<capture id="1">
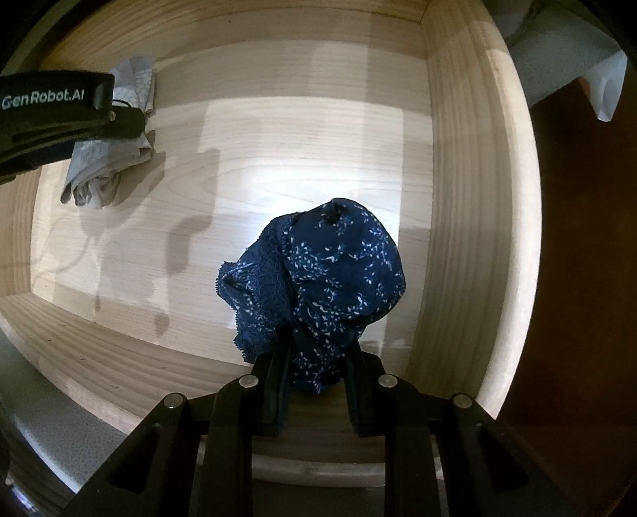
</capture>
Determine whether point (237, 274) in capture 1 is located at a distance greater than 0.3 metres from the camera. No.
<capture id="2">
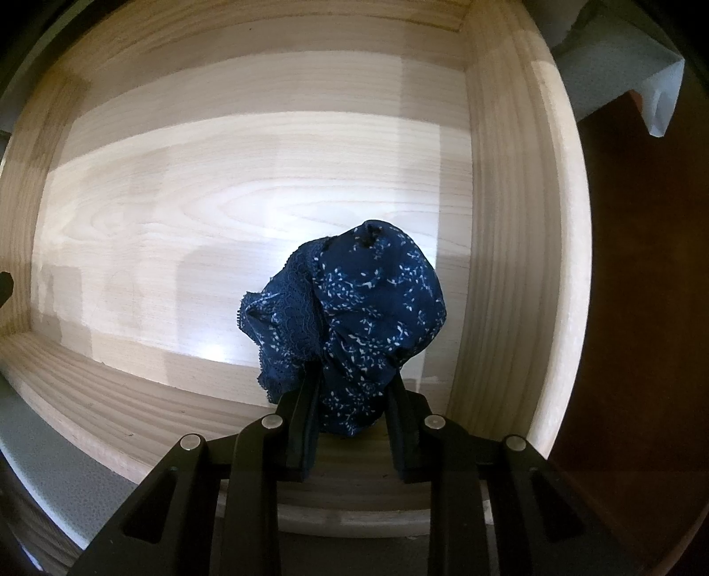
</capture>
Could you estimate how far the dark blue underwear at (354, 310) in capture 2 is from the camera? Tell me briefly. I'd say 0.090 metres.
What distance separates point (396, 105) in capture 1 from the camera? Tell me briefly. Maybe 0.141 metres.
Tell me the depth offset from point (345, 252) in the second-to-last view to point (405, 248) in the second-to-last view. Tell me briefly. Point (405, 248) in the second-to-last view is farther by 0.059 metres.
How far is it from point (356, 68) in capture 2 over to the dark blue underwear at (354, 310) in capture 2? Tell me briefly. Around 0.144 metres.
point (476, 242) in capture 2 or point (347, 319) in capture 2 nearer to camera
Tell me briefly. Point (347, 319) in capture 2 sits closer.
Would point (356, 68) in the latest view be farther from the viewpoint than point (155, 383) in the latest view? No.
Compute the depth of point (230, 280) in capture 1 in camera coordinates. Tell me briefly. I'd estimate 0.105 metres.
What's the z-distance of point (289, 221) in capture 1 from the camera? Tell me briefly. About 0.098 metres from the camera.
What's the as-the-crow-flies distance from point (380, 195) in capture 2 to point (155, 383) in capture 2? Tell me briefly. The distance is about 0.187 metres.
